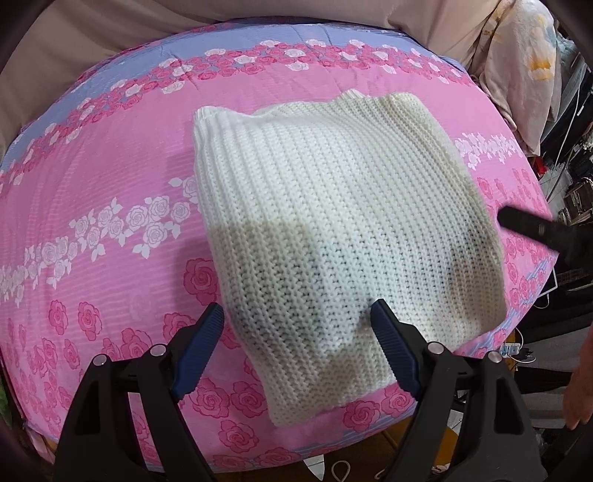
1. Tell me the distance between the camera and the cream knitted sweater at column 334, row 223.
13.1cm.
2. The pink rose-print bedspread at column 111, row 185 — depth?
18.4cm.
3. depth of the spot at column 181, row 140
21.1cm.
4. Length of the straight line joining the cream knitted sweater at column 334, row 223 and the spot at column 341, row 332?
6.3cm.
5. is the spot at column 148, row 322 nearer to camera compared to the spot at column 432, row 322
No.
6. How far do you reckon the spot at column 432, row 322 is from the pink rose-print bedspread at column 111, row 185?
32.4cm.
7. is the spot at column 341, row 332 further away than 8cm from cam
Yes.
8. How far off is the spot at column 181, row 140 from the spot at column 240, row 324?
20.7cm.
